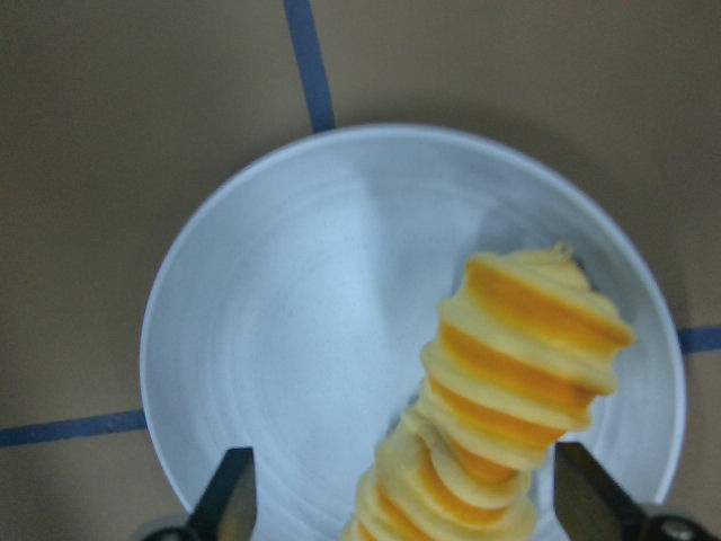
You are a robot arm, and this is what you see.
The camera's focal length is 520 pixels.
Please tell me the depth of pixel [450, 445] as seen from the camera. The camera sees pixel [450, 445] at a depth of 174 mm.
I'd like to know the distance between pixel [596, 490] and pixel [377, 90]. The vector from pixel [596, 490] to pixel [377, 90] has a length of 148 mm.
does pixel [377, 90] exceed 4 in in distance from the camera Yes.
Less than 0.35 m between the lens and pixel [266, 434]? Yes.
